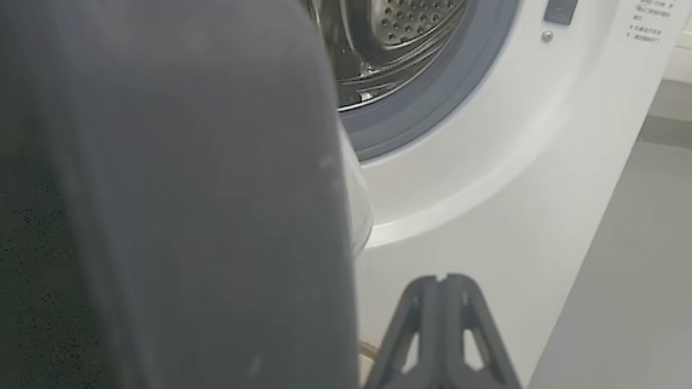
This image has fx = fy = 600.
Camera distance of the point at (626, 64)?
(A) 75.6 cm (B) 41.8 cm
(B)
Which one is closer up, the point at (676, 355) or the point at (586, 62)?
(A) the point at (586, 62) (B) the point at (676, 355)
(A)
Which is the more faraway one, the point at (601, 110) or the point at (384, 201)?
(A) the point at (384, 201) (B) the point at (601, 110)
(A)
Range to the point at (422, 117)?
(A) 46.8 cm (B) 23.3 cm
(A)
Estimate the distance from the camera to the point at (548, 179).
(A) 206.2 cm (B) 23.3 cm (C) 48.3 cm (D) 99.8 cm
(C)
